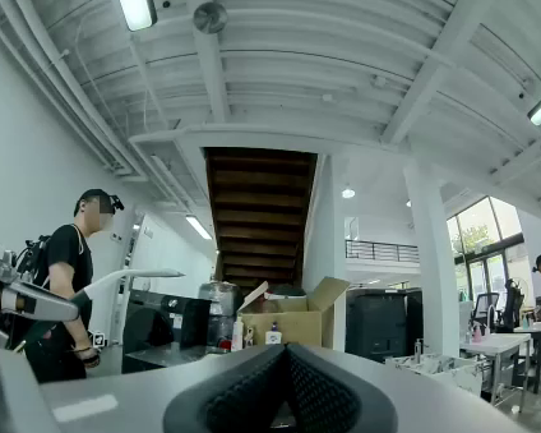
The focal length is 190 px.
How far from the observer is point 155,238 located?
3.151 m

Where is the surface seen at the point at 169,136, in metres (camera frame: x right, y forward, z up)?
(-1.001, 1.812, 0.816)

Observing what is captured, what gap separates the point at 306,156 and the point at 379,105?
93.6 cm

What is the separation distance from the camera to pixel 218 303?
2.143 meters

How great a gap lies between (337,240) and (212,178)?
1.657 meters

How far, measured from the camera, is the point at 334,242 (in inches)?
60.72

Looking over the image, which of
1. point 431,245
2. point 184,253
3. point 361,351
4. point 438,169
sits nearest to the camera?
point 361,351

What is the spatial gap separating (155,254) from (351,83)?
3666mm

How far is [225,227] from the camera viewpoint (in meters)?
2.826

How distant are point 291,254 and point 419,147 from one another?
87.15 inches

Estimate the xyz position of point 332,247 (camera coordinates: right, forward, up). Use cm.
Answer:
(53.2, 158.7, -25.5)

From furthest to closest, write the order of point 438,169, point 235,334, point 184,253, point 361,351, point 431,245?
point 184,253 → point 438,169 → point 431,245 → point 361,351 → point 235,334

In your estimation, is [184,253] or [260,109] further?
[184,253]

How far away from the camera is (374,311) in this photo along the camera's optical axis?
1349 mm

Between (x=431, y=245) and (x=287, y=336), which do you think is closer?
(x=287, y=336)

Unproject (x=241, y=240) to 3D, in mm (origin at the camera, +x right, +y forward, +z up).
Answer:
(-448, 2971, -368)

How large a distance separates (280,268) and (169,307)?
2.023 meters

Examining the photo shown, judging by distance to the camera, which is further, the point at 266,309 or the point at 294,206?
the point at 294,206

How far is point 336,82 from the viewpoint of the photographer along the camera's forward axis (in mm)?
1502

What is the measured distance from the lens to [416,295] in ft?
4.862

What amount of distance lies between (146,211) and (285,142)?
251.3 centimetres

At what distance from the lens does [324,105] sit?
1721 millimetres

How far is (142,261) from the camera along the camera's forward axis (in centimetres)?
278.8
